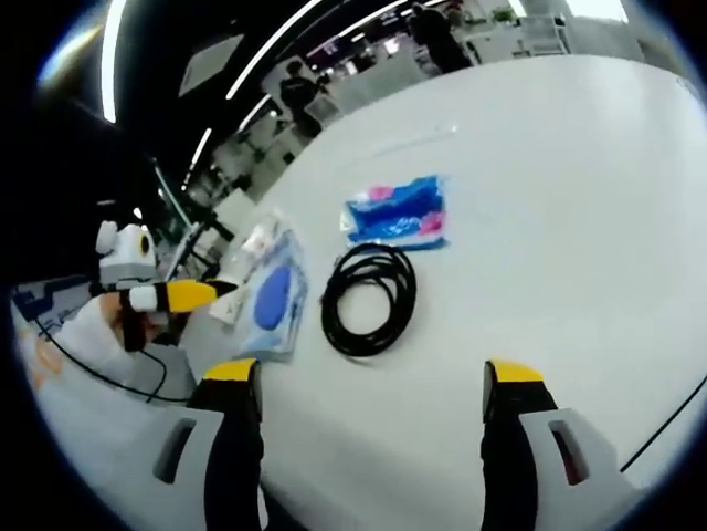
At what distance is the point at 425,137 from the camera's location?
15.03 inches

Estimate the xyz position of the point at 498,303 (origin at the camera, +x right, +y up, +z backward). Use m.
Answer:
(0.101, -0.035, -0.156)

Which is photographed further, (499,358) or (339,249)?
(339,249)

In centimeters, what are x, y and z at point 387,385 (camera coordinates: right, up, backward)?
(1.7, -10.1, -16.7)

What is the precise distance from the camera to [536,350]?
11.9 centimetres

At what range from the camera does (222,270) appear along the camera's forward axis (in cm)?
60.2

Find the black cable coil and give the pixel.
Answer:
(370, 300)

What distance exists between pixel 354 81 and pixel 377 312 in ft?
3.796

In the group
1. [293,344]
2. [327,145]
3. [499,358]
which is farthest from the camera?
[327,145]

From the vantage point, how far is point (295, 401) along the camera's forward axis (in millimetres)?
202

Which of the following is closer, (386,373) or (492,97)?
(386,373)

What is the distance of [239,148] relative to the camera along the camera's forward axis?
12.562 feet

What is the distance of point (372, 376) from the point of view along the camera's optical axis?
0.178m

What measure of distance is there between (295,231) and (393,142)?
0.273 metres

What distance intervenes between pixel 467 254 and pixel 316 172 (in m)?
0.528

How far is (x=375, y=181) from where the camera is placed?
1.240ft

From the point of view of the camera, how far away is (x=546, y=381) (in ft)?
0.334

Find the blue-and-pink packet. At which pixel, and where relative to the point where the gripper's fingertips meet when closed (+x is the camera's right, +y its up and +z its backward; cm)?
(398, 210), offset (2.5, 10.9, -13.3)

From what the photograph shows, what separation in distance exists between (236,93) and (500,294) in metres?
5.058
